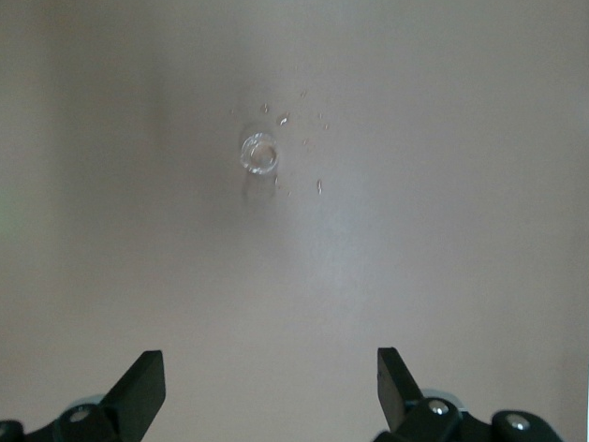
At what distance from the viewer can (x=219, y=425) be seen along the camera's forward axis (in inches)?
22.44

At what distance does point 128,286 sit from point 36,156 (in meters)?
0.237

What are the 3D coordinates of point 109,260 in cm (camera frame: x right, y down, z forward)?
(-28.2, 6.1, 55.0)

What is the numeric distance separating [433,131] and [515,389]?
42.8cm

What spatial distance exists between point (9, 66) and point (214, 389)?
22.55 inches

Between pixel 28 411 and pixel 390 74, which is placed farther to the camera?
pixel 28 411

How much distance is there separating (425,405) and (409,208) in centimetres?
46.9

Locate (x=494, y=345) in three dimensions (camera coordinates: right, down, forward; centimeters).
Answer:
(31.5, 19.5, 56.3)

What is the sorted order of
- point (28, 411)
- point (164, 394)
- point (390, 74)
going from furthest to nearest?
point (28, 411) → point (390, 74) → point (164, 394)

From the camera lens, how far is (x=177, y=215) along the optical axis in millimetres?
545

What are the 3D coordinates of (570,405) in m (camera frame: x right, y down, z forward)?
(0.441, 0.294, 0.571)

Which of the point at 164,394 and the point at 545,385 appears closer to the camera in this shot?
the point at 164,394

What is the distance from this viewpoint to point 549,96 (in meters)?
0.535

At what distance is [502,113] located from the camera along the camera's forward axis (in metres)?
0.537

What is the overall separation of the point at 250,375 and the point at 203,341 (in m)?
0.090

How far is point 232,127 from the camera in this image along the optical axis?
53.7cm

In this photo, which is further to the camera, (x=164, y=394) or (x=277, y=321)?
(x=277, y=321)

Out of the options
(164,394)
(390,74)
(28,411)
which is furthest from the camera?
(28,411)

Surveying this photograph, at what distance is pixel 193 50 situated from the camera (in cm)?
52.8

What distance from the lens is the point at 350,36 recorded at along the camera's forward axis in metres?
0.528

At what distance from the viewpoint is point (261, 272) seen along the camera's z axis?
21.76 inches

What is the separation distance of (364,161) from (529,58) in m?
0.288

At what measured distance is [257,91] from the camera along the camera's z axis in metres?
0.533
